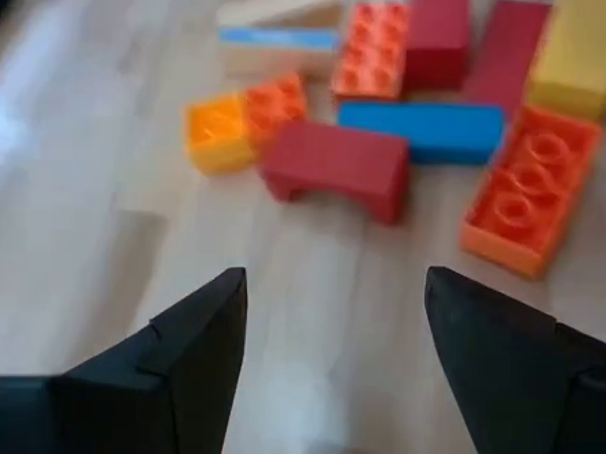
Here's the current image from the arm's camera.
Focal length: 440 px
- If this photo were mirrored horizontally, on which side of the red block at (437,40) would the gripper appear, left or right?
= right
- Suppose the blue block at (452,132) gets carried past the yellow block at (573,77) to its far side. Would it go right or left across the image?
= right
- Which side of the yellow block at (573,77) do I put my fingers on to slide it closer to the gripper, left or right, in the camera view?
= right
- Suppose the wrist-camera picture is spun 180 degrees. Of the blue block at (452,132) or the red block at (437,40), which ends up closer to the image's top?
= the blue block
